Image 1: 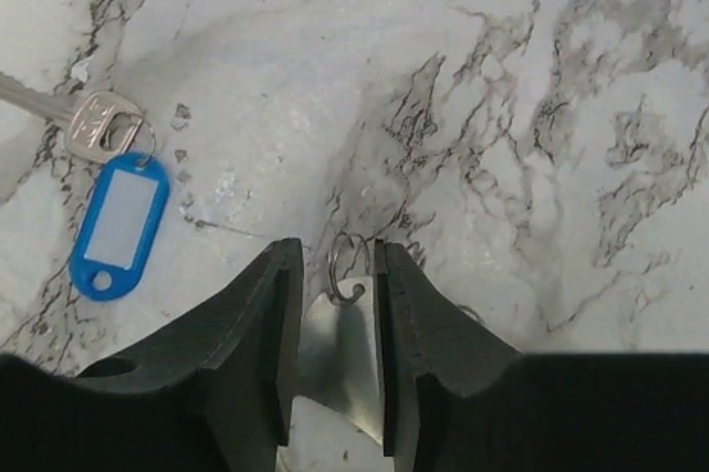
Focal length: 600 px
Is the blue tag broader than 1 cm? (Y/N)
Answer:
Y
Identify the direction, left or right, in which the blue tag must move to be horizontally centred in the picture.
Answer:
right
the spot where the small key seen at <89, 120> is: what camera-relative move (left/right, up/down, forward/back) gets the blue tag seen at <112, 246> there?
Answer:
left 1.1 cm, up 4.2 cm and forward 0.7 cm
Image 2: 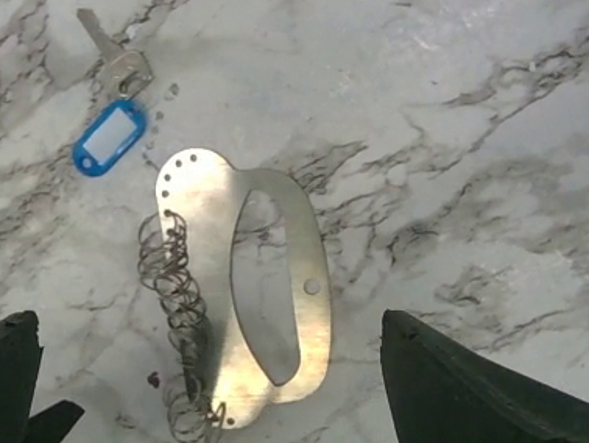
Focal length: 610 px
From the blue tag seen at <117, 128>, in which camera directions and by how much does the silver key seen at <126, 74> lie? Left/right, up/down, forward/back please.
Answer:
right 0.5 cm, up 2.7 cm and back 0.3 cm
